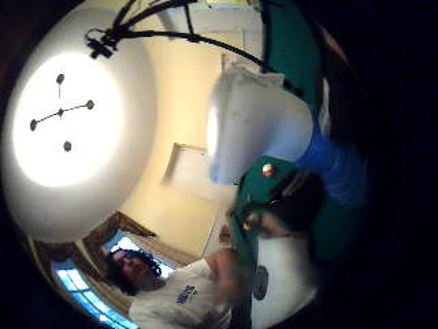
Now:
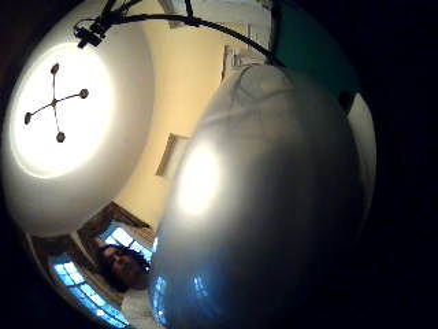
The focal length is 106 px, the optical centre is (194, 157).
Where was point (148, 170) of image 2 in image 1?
[153, 181]
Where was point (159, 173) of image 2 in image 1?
[164, 183]
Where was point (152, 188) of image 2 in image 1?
[158, 198]
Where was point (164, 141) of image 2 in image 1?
[169, 152]
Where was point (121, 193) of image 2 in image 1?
[127, 203]
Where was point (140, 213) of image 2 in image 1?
[146, 222]
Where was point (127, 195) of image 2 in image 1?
[133, 205]
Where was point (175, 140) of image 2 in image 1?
[179, 150]
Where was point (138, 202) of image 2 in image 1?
[145, 211]
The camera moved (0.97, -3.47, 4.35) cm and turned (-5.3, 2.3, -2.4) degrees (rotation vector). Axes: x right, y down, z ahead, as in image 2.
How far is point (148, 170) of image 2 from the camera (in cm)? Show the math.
Same point in image 1: (153, 181)
Lens distortion: small
Without the rotation = (153, 181) rotated by (5.3, -2.3, 2.4) degrees = (148, 169)
Disparity in y = 169 − 170 = -1 px, too small to triangulate
Depth by eye ≈ 344.4 cm
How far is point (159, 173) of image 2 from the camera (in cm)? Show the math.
Same point in image 1: (164, 183)
Lens distortion: small
Without the rotation = (164, 183) rotated by (5.3, -2.3, 2.4) degrees = (159, 172)
Disparity in y = 172 − 173 = -1 px, too small to triangulate
Depth by eye ≈ 346.8 cm
